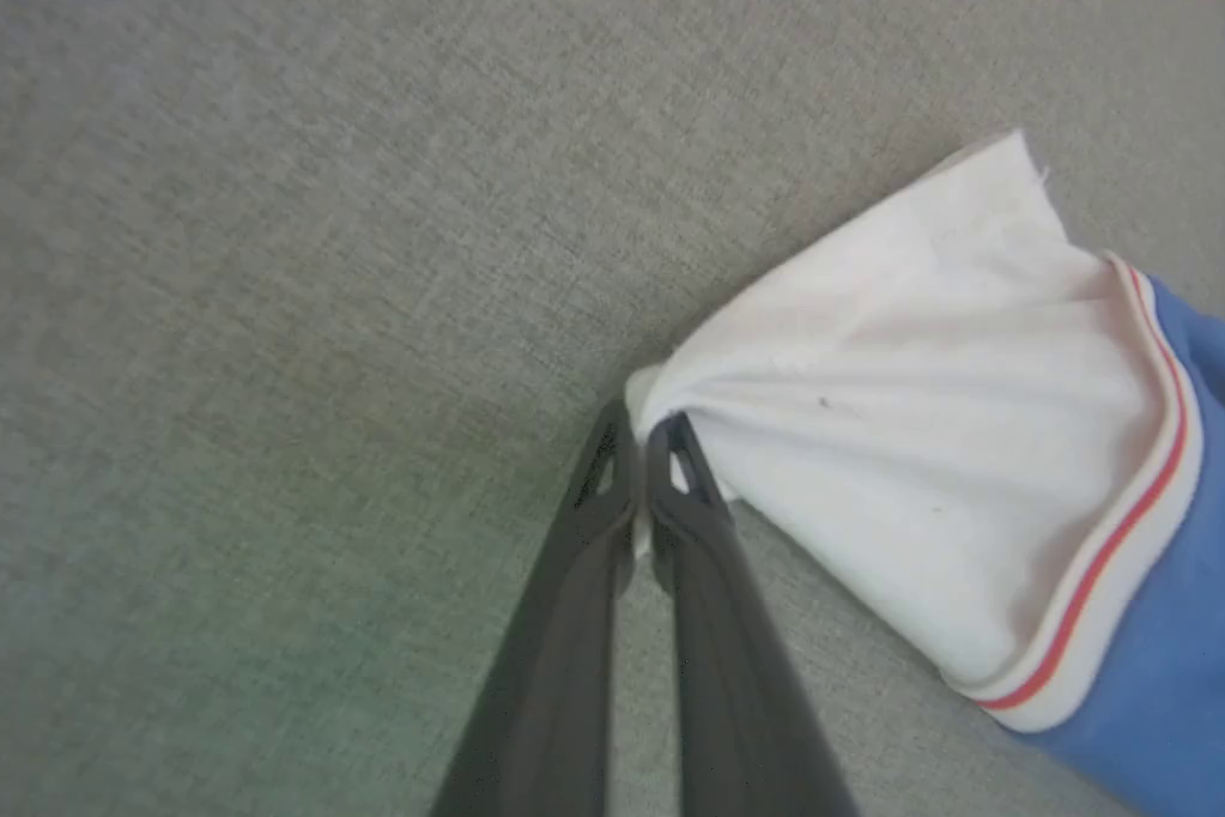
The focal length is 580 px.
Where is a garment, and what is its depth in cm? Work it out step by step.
Location: (1078, 480)
Endpoints: (1008, 137), (1008, 727)
Size in pixels = 727 - 137 = 590 px
True size: about 13.3 cm
Distance from the camera = focal length * true size / size in pixels = 580 * 13.3 / 590 = 13.1 cm
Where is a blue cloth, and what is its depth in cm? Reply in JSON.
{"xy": [1178, 708], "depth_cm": 14.0}
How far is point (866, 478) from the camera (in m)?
0.119
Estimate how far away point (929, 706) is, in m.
0.130
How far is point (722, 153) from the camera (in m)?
0.113
